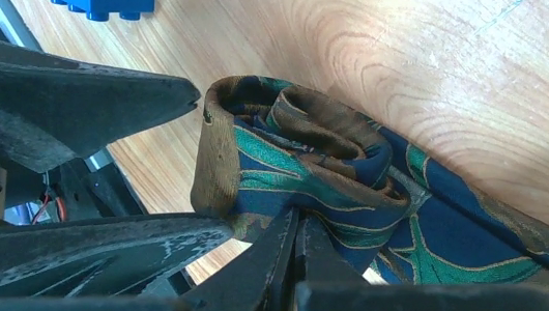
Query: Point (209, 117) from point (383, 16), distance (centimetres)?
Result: Around 6.5 centimetres, point to point.
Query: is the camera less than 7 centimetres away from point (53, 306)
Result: Yes.
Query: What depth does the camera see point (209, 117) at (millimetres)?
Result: It's roughly 143 millimetres from the lens.
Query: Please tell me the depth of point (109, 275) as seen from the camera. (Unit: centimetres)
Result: 13.8 centimetres or so.
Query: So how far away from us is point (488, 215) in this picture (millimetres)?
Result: Close to 128 millimetres.
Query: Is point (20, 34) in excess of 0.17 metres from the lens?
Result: Yes.
